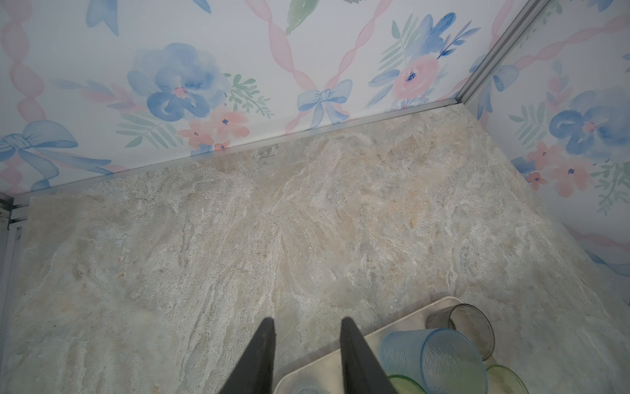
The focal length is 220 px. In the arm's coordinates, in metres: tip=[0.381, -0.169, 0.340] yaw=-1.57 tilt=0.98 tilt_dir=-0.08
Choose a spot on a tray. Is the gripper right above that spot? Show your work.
Tray: at (322, 371)
Spot straight below the gripper: (289, 329)
Offset right in the picture ≈ 0.057 m
Offset up in the picture ≈ -0.057 m
Picture right, in the arm's axes = (cos(yaw), sin(yaw)) = (cos(-1.57), sin(-1.57)) = (0.001, -1.000)
Picture up, in the arm's axes = (-sin(yaw), cos(yaw)) = (1.000, 0.001)
Move = offset right × picture right + offset up × picture up = 0.057 × (0.001, -1.000) + (-0.057) × (1.000, 0.001) = (-0.057, -0.057) m
New position = tip + move = (0.381, -0.169) + (-0.057, -0.057) = (0.324, -0.226) m
Length of the move = √((-0.057)² + (-0.057)²) = 0.081 m
Lined up (within 0.02 m)? 0.081 ≥ 0.02, so no
